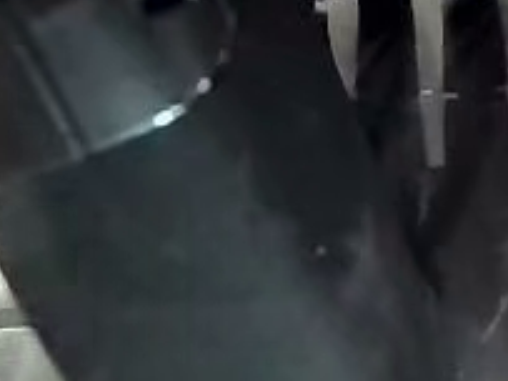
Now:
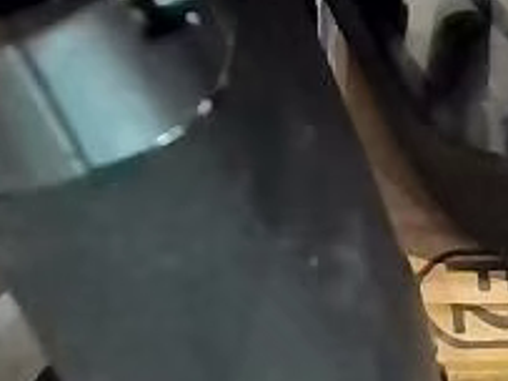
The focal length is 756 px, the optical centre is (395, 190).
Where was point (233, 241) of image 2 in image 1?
on the gripper
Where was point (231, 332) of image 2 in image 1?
on the gripper
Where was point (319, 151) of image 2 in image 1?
on the gripper
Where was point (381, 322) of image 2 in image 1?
on the gripper
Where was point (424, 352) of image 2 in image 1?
on the gripper
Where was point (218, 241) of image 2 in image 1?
on the gripper
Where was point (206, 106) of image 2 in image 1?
on the gripper
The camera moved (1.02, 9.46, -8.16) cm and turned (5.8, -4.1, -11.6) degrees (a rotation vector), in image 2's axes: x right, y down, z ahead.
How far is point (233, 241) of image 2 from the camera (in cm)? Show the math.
Same point in image 1: it moves with the camera, so can't triangulate
Estimated depth ~ 6.1 cm
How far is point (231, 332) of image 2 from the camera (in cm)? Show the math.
Same point in image 1: it moves with the camera, so can't triangulate
Estimated depth ~ 6.5 cm
